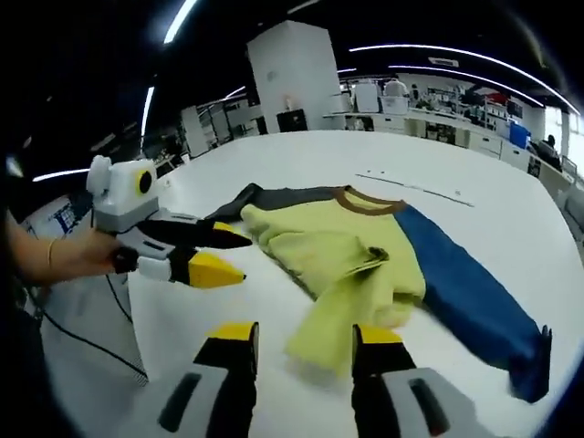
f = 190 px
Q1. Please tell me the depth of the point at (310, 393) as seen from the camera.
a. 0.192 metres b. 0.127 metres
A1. b. 0.127 metres

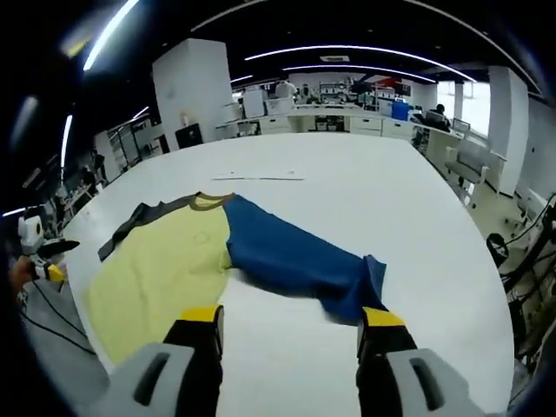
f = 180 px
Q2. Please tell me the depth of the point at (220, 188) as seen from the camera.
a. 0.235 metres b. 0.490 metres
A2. b. 0.490 metres

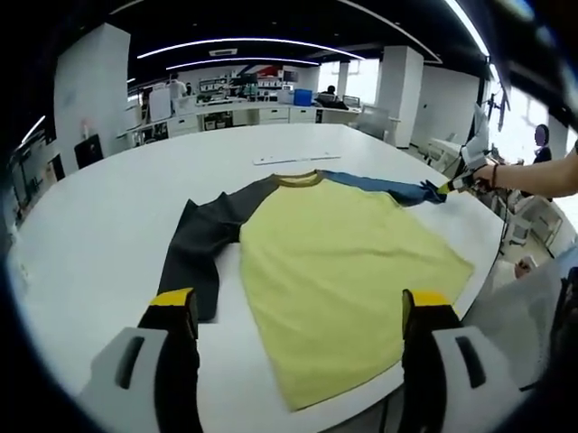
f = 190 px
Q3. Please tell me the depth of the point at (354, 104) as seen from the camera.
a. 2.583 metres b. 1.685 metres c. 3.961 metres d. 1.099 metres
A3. c. 3.961 metres

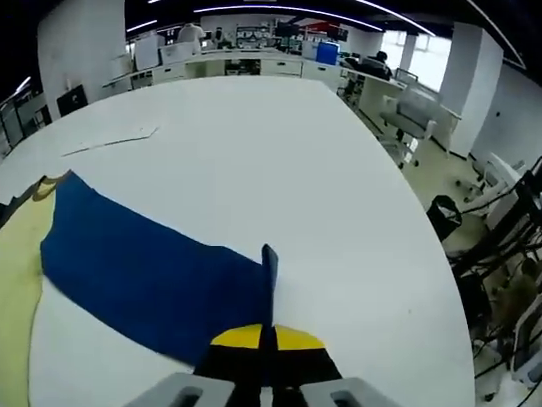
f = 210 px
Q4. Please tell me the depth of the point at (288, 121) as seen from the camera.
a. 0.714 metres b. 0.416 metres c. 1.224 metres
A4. b. 0.416 metres

